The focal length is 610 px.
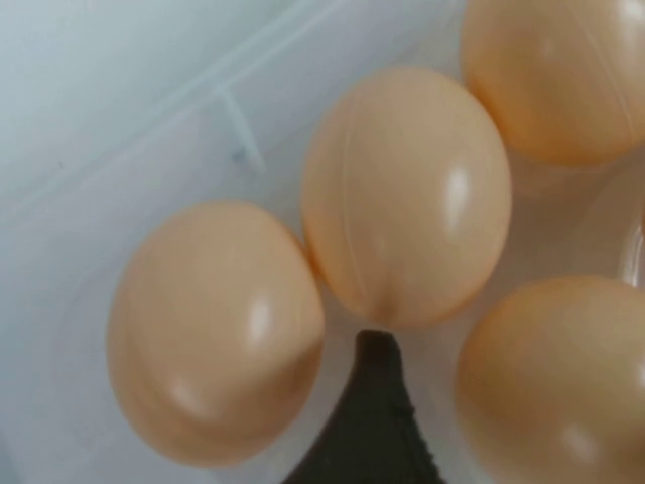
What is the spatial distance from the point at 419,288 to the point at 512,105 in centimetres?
4.0

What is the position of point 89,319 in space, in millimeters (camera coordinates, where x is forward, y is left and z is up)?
(166, 63, -19)

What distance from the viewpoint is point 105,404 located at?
163 mm

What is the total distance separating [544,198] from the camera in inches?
5.56

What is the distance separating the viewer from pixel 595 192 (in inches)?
5.55

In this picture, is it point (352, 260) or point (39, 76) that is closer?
point (352, 260)

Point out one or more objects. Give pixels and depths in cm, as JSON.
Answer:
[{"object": "egg", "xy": [549, 388], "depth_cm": 9.7}]

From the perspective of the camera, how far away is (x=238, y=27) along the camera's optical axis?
172 mm

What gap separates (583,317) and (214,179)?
10.1 centimetres

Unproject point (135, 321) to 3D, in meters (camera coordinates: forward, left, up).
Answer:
(0.102, 0.031, -0.012)

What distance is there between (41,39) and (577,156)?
0.152m

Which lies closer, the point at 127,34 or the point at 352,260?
the point at 352,260

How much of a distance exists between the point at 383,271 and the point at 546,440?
3.7cm

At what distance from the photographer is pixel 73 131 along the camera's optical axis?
176 millimetres

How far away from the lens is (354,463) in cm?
6.8

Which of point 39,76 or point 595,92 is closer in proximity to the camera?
point 595,92

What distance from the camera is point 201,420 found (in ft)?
0.333

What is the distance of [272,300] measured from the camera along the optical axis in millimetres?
103
